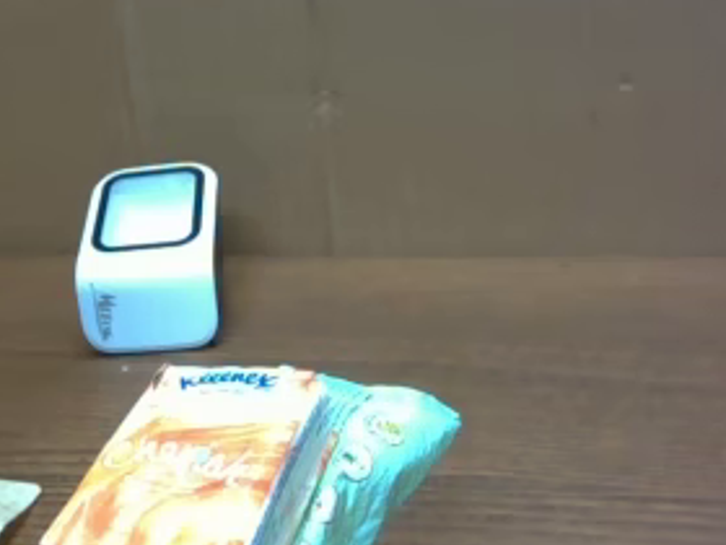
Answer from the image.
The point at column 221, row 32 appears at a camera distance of 23.8 inches.
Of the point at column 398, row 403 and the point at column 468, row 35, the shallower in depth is the point at column 398, row 403.
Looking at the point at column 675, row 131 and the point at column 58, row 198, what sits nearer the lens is the point at column 675, row 131.
